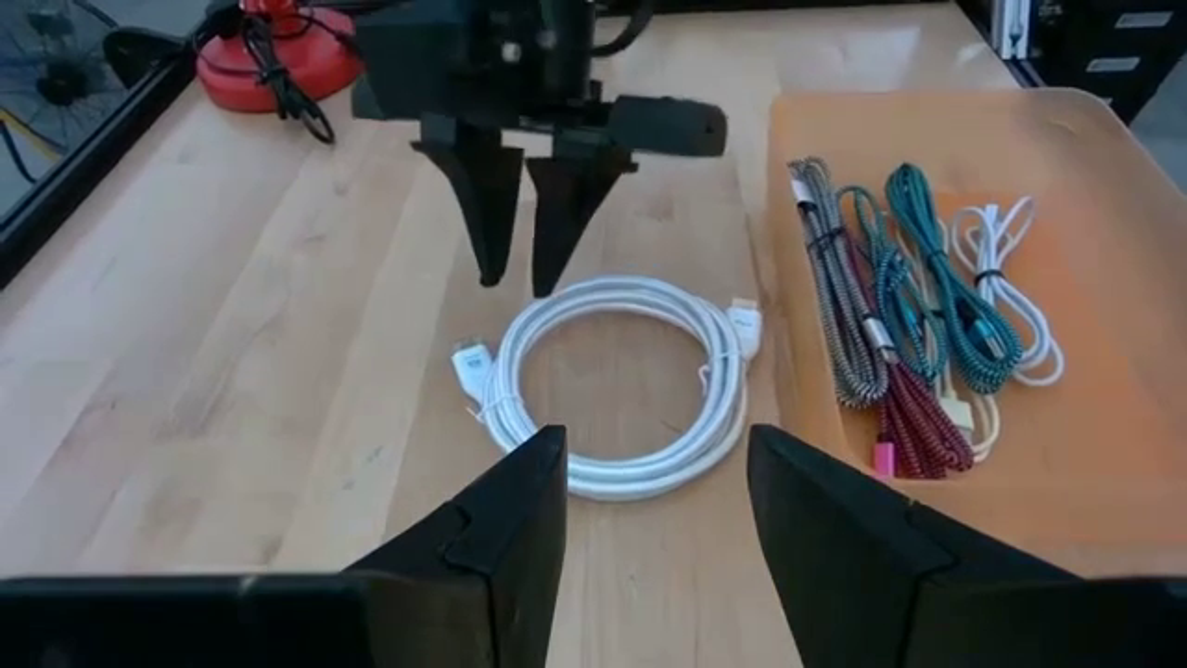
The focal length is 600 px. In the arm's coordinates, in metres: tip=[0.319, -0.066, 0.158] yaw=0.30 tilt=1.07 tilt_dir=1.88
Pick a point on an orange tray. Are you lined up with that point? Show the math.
Orange tray: at (1095, 279)
Going straight down, the gripper lands at: (637, 667)
Error right in the image ≈ 0.273 m
Error up in the image ≈ 0.193 m
Image right, in the arm's axes = (cos(yaw), sin(yaw)) = (cos(0.30), sin(0.30)) = (0.955, 0.296)
Image up, in the arm's axes = (-sin(yaw), cos(yaw)) = (-0.296, 0.955)
Move = error right · image right + error up · image up = 0.273 · (0.955, 0.296) + 0.193 · (-0.296, 0.955) = (0.204, 0.265) m
New position = tip + move = (0.319, -0.066) + (0.204, 0.265) = (0.523, 0.199) m
Distance to move = √(0.204² + 0.265²) = 0.334 m
Lined up (within 0.02 m)? 0.334 ≥ 0.02, so no
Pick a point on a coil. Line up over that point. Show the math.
Coil: at (622, 464)
Going straight down, the gripper lands at: (637, 667)
Error right in the image ≈ -0.003 m
Error up in the image ≈ 0.082 m
Image right, in the arm's axes = (cos(yaw), sin(yaw)) = (cos(0.30), sin(0.30)) = (0.955, 0.296)
Image up, in the arm's axes = (-sin(yaw), cos(yaw)) = (-0.296, 0.955)
Move = error right · image right + error up · image up = -0.003 · (0.955, 0.296) + 0.082 · (-0.296, 0.955) = (-0.027, 0.077) m
New position = tip + move = (0.319, -0.066) + (-0.027, 0.077) = (0.292, 0.011) m
Distance to move = √((-0.027)² + 0.077²) = 0.082 m
Lined up before the move (within 0.02 m)? 0.082 ≥ 0.02, so no
